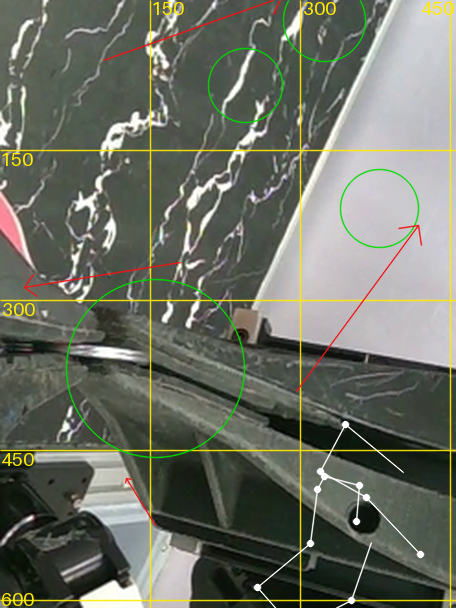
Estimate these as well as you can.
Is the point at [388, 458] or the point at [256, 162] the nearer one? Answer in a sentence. Looking at the point at [388, 458] and the point at [256, 162], the camera sits closer to the point at [388, 458].
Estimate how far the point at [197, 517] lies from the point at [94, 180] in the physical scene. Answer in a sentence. The distance of the point at [94, 180] from the point at [197, 517] is about 38.5 cm.
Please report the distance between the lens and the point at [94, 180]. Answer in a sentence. The camera's distance to the point at [94, 180] comes out to 54.1 cm.
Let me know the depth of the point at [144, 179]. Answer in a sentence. The point at [144, 179] sits 57.4 cm from the camera.
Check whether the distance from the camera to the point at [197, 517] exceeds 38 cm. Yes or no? No
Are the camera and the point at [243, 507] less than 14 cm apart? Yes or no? No
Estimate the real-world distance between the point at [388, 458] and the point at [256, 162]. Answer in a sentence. The straight-line distance between the point at [388, 458] and the point at [256, 162] is 49.6 cm.
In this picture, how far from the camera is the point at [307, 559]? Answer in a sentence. Looking through the camera, the point at [307, 559] is about 20.0 cm away.
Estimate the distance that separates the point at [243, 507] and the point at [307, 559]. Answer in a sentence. A straight line from the point at [243, 507] to the point at [307, 559] would be 2.4 cm long.
